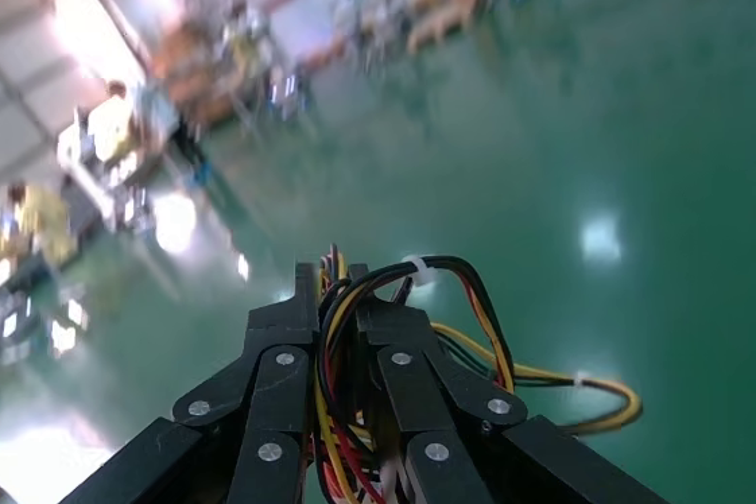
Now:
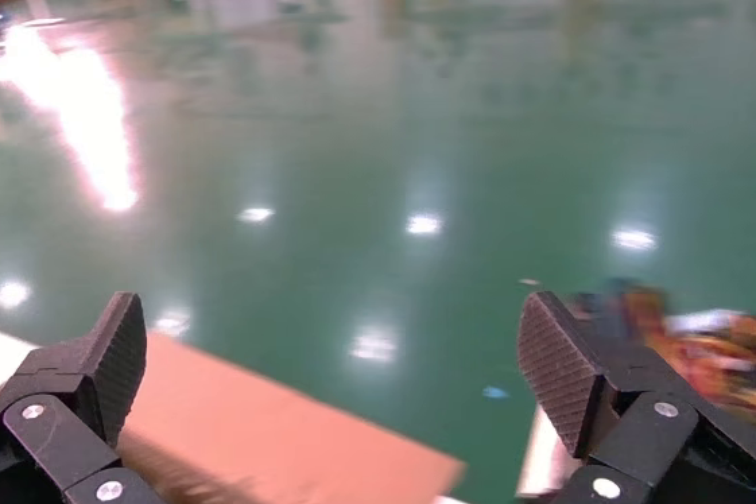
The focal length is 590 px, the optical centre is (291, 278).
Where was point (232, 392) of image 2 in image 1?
out of view
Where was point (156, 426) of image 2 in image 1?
out of view
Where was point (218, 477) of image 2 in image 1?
out of view
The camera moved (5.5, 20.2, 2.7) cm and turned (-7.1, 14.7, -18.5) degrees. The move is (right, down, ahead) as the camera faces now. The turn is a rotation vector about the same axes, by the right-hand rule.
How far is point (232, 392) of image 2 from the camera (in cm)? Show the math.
In image 1: out of view, so can't triangulate
Estimated depth ≈ 54.1 cm
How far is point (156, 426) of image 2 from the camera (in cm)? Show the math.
In image 1: out of view, so can't triangulate
Estimated depth ≈ 51.2 cm
